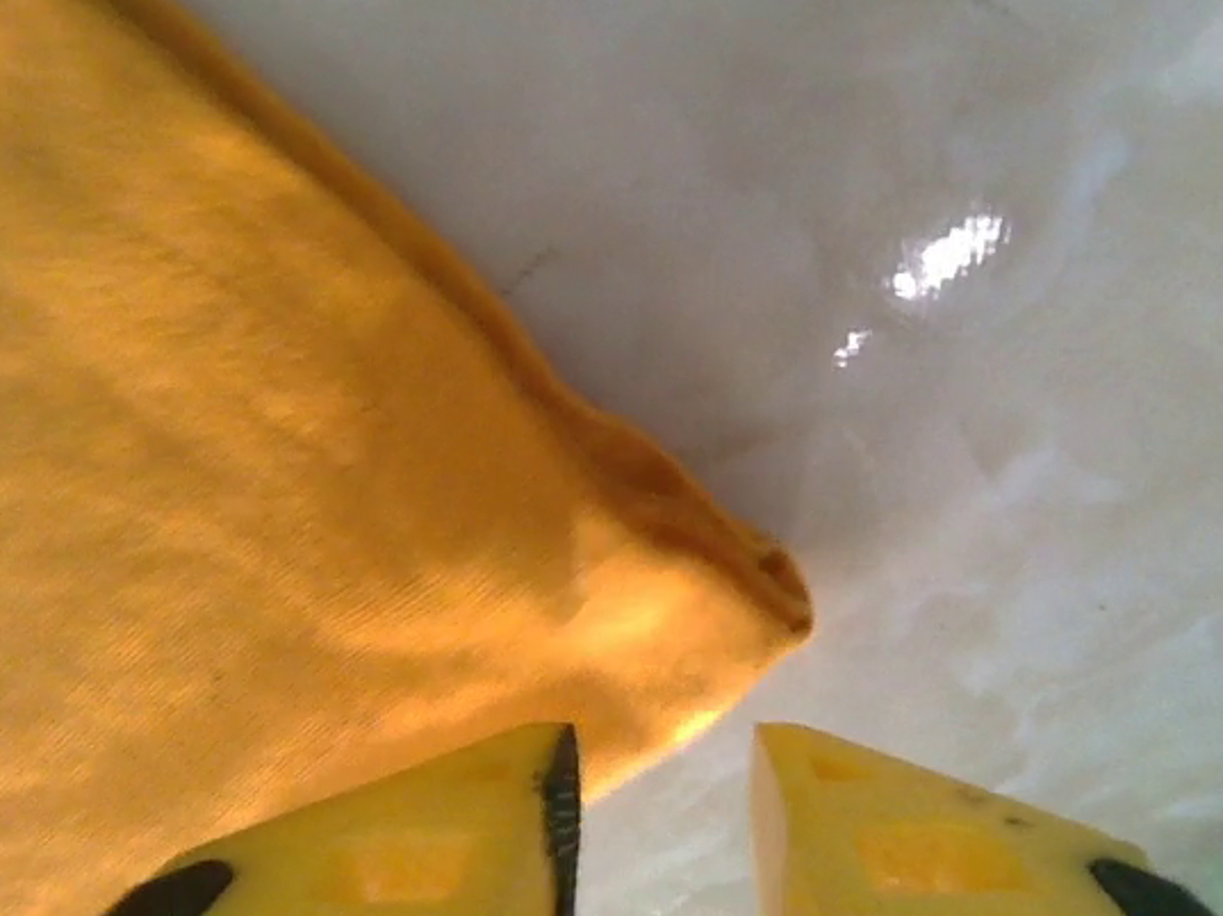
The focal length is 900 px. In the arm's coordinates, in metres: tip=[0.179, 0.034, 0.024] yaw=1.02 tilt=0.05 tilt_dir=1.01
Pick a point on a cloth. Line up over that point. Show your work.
Cloth: pixel (281, 527)
Going straight down, the gripper lands at: (657, 673)
Offset right in the image ≈ -0.042 m
Offset up in the image ≈ 0.019 m
Image right, in the arm's axes = (cos(yaw), sin(yaw)) = (cos(1.02), sin(1.02)) = (0.523, 0.852)
Image up, in the arm's axes = (-sin(yaw), cos(yaw)) = (-0.852, 0.523)
Move = offset right × image right + offset up × image up = -0.042 × (0.523, 0.852) + 0.019 × (-0.852, 0.523) = (-0.038, -0.026) m
New position = tip + move = (0.179, 0.034) + (-0.038, -0.026) = (0.141, 0.008) m
Distance to move = √((-0.038)² + (-0.026)²) = 0.046 m
Lined up before the move (within 0.02 m)? 0.046 ≥ 0.02, so no
